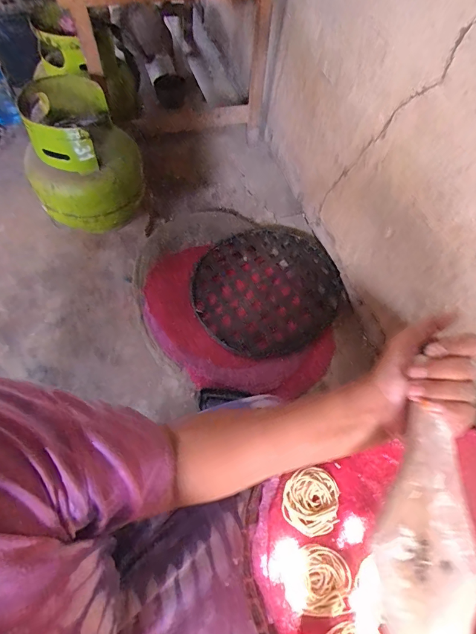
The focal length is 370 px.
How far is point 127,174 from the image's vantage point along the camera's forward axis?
83.2cm

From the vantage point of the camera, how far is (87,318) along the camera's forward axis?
79.8 centimetres

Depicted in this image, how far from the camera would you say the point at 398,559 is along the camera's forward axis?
0.26 m

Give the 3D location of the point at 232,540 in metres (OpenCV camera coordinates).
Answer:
(-0.008, 0.294, 0.492)

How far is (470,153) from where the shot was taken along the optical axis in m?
0.53

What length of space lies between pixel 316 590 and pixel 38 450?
1.175 feet

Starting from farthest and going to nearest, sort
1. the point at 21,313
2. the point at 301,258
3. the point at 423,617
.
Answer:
1. the point at 301,258
2. the point at 21,313
3. the point at 423,617

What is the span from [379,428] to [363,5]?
76.8 cm

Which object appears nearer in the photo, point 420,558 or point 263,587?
point 420,558

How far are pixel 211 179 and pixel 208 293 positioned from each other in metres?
0.42

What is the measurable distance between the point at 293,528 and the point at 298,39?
1083 mm

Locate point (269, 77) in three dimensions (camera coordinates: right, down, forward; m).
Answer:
(0.091, -0.686, 1.070)

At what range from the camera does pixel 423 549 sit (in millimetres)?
254

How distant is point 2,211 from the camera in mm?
893

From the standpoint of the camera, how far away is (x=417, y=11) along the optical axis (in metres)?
0.57

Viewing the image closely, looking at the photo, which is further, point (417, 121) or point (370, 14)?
point (370, 14)

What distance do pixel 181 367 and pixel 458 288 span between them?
53.8 centimetres

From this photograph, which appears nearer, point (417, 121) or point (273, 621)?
point (273, 621)

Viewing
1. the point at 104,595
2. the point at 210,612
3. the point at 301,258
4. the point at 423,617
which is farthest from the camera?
the point at 301,258

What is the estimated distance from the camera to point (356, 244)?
83.8 cm

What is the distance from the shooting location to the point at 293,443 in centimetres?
35.2

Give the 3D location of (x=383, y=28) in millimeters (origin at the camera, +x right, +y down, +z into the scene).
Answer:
(253, -502, 648)

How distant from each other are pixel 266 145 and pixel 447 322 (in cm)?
102.6
